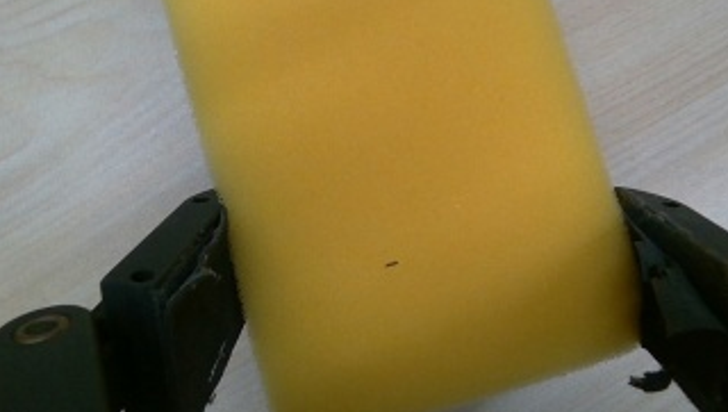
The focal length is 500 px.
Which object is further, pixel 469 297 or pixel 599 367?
pixel 599 367

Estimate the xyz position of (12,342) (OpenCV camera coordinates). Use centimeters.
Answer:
(-4.4, 1.7, 6.4)

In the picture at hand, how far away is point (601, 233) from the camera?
86 millimetres

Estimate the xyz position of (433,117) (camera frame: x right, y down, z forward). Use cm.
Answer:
(1.3, -1.6, 8.9)

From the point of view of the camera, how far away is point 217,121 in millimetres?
93

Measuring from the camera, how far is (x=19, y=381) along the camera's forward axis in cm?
5.8

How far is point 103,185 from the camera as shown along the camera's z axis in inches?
5.57

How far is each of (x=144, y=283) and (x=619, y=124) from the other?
12.8cm

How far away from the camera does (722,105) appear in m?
0.136

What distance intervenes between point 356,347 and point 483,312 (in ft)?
0.075

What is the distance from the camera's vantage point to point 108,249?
140 mm

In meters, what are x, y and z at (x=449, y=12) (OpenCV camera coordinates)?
(0.016, -0.036, 0.090)

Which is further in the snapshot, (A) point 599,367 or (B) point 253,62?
(A) point 599,367

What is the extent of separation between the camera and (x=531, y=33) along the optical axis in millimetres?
91

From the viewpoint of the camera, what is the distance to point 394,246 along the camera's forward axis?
8.7 cm

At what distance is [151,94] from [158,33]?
1.8 cm

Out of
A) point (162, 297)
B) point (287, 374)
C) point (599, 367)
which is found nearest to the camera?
point (162, 297)

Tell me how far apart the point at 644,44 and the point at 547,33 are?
6.7 centimetres

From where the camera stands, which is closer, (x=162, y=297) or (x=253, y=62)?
(x=162, y=297)

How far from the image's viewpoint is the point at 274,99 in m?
0.091

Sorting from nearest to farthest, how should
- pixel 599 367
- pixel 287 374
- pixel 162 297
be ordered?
pixel 162 297
pixel 287 374
pixel 599 367
